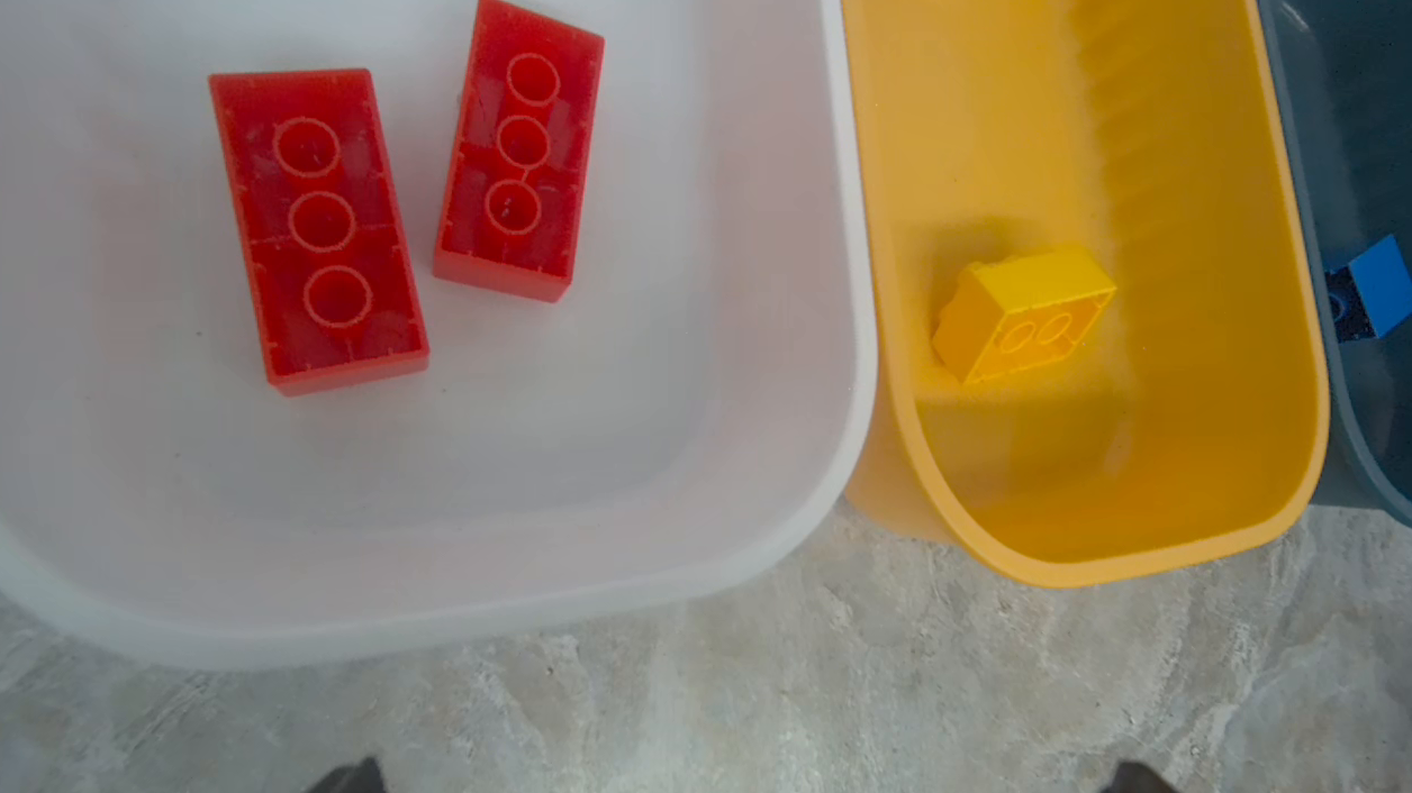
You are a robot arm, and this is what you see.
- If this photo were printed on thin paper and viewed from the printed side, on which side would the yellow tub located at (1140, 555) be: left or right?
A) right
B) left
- A
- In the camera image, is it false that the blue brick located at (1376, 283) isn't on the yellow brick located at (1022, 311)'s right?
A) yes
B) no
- A
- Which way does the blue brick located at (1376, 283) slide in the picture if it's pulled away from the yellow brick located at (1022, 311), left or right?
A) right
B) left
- A
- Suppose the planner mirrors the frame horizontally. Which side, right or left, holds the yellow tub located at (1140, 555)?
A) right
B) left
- B
